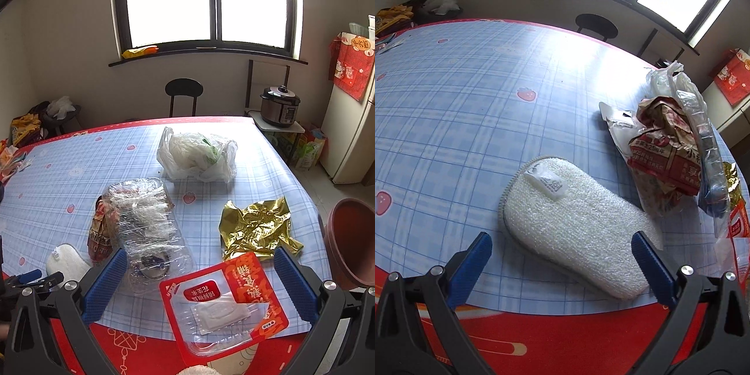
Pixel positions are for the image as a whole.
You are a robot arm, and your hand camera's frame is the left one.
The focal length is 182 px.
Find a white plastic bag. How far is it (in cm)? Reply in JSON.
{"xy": [197, 156], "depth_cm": 36.6}
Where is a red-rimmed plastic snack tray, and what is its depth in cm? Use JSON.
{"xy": [223, 306], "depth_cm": 23.6}
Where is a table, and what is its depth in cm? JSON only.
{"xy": [53, 188], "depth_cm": 42.1}
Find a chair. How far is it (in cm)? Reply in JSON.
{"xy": [183, 91], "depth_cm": 95.6}
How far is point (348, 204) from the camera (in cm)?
38.4
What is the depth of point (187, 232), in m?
0.326
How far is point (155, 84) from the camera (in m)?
1.161
